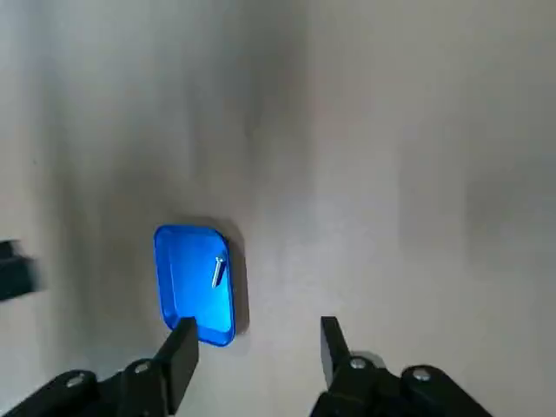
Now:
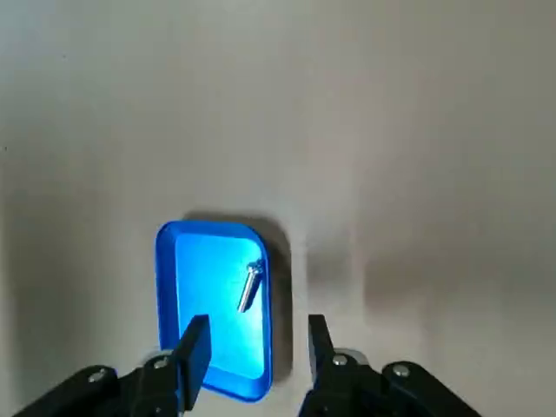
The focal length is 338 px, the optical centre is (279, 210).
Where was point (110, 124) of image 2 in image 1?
[116, 150]
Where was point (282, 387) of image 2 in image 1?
[242, 335]
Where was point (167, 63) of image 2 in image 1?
[154, 109]
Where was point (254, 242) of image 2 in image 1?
[220, 240]
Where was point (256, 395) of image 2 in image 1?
[224, 342]
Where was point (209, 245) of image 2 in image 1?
[191, 241]
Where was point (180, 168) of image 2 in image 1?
[168, 186]
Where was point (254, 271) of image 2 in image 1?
[220, 260]
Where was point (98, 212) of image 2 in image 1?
[111, 215]
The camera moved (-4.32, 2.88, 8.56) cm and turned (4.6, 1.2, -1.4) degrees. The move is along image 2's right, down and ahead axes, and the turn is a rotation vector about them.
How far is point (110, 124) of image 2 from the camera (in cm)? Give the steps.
In image 1: (116, 150)
Lens distortion: small
With the camera's turn undone = (116, 150) rotated by (-4.6, -1.2, 1.4) degrees = (110, 173)
Disparity in y = 173 - 124 = 49 px
Pixels from centre = 173 - 210 = -37 px
Depth = (focal length * move down - pixels from centre * move ahead) / disparity = (338 * 2.88 - (-37) * 8.56) / 49 = (973.44 - (-316.72)) / 49 = 1290.16 / 49 = 26.3 cm
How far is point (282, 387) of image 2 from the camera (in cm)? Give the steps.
In image 1: (242, 335)
Lens distortion: small
With the camera's turn undone = (242, 335) rotated by (-4.6, -1.2, 1.4) degrees = (230, 366)
Disparity in x = 230 - 282 = -52 px
Pixels from centre = 230 - 279 = -49 px
Depth = (focal length * move right - pixels from centre * move ahead) / disparity = (338 * (-4.32) - (-49) * 8.56) / (-52) = (-1460.16 - (-419.44)) / (-52) = -1040.72 / (-52) = 20.0 cm
